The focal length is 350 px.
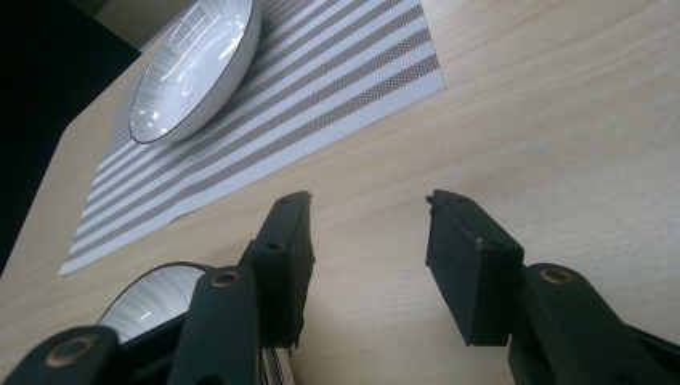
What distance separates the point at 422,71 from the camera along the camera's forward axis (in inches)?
7.48

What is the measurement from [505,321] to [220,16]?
39.2 cm

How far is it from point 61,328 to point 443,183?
1.301 feet

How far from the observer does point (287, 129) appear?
242 mm

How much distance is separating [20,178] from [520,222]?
169.1 cm

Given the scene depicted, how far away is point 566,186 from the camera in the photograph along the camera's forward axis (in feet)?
0.42

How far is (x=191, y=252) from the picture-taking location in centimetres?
26.0

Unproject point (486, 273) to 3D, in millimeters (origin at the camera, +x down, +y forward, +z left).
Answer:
(16, 70, -30)

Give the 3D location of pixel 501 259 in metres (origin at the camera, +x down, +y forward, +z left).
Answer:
(0.013, 0.070, -0.033)

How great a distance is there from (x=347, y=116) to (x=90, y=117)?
57.1 centimetres

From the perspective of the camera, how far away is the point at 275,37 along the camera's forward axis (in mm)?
305

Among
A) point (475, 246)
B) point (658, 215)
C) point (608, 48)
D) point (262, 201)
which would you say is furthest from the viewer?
point (262, 201)

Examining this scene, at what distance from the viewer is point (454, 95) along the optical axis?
0.17 metres

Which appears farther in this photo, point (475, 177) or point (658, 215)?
point (475, 177)

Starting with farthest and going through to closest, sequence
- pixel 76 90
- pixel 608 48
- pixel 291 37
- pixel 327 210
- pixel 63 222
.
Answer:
1. pixel 76 90
2. pixel 63 222
3. pixel 291 37
4. pixel 327 210
5. pixel 608 48

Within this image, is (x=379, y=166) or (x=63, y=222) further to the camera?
(x=63, y=222)

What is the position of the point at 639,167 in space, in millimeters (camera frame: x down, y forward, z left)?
(-9, 118, -103)

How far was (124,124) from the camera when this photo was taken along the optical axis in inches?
18.28

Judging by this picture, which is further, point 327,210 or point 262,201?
point 262,201

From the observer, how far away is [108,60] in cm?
140.1

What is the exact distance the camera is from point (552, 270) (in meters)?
0.07

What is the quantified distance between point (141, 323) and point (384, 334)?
15.4cm

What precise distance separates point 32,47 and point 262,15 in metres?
1.44
